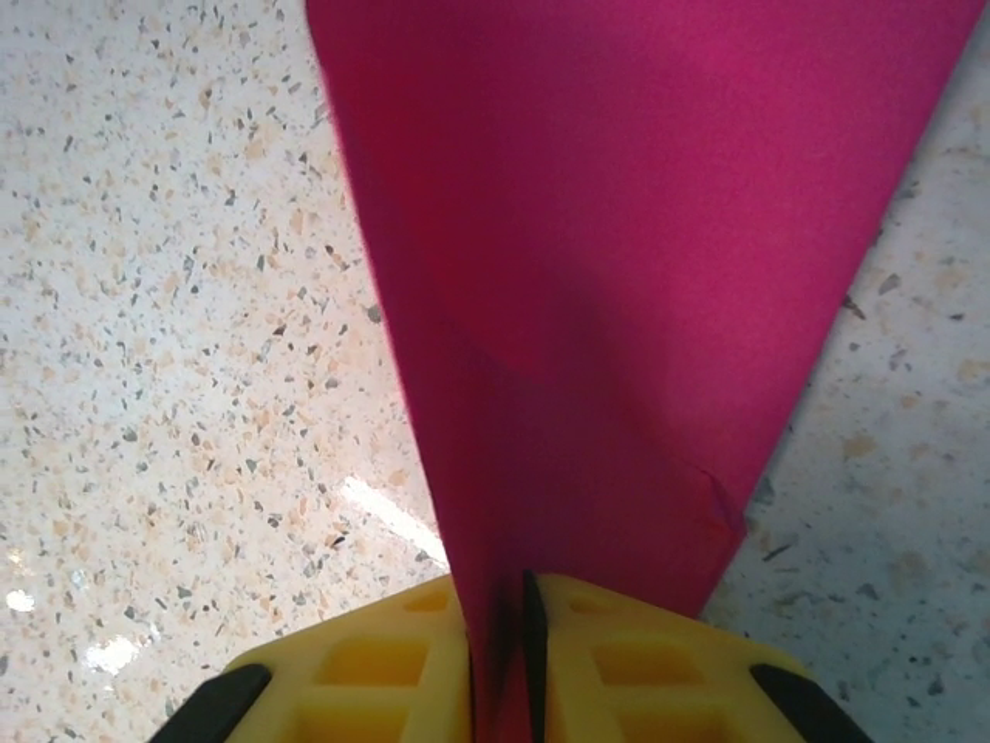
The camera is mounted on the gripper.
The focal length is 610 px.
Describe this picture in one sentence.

A yellow two-fingered gripper pinches a folded, bright pink sheet above a pale speckled surface.

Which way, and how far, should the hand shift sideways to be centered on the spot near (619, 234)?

right by 1.7 centimeters

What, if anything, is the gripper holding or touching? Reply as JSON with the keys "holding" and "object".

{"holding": true, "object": "folded pink sheet that looks like paper"}

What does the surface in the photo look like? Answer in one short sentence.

It is a shiny, pale surface with grey and tan speckles.

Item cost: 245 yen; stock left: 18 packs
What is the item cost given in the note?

245 yen

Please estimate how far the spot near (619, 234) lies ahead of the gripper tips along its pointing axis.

2.5 centimeters

